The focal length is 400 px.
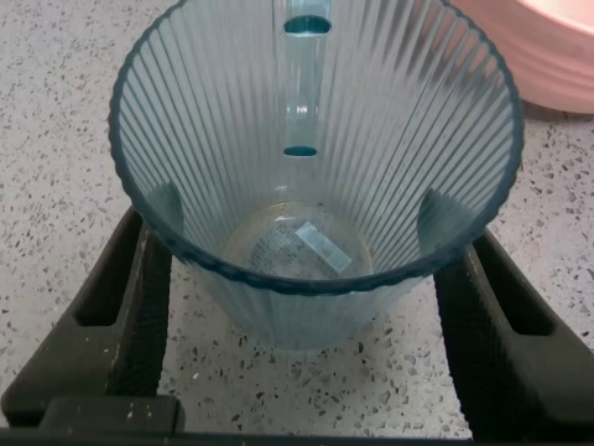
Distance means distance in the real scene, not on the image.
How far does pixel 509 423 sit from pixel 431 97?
82mm

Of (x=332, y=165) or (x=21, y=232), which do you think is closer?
(x=332, y=165)

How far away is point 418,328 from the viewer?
7.08 inches

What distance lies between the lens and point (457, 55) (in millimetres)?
105

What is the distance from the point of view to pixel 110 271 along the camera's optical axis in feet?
0.28

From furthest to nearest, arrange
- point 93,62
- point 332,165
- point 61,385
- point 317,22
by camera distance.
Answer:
point 93,62, point 332,165, point 317,22, point 61,385

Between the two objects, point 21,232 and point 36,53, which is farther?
point 36,53

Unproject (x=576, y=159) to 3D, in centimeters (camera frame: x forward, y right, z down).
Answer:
(21.5, 14.2, -3.3)

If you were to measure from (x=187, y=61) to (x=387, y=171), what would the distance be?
0.245 feet

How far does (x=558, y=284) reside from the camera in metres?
0.19

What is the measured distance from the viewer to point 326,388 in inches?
6.68

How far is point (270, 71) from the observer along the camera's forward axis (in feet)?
0.43

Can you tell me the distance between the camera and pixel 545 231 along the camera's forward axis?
19.8 cm

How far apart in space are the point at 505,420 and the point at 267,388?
4.32 inches

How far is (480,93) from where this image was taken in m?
0.10

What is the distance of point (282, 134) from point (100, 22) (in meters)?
0.21

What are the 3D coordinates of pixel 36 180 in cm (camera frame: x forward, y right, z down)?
(21.5, -14.9, -2.4)
